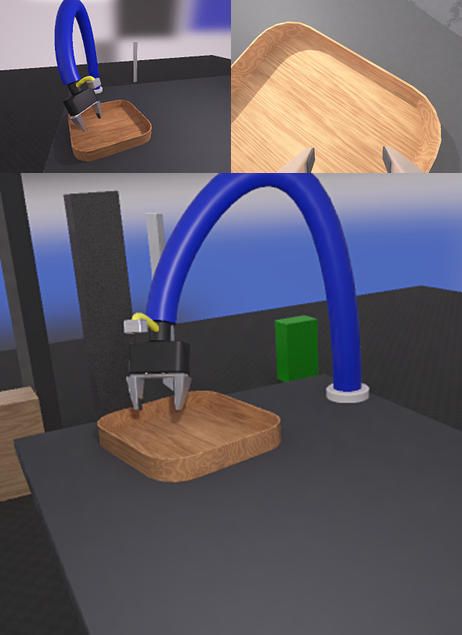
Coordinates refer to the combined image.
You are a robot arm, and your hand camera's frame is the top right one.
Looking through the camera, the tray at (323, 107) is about 20 centimeters away.
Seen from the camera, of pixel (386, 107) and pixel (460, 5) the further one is pixel (460, 5).
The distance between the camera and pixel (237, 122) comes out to 21 centimeters.
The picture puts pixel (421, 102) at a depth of 18 centimeters.
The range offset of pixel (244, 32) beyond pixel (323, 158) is 6 centimeters.
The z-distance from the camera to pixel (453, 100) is 20 centimeters.
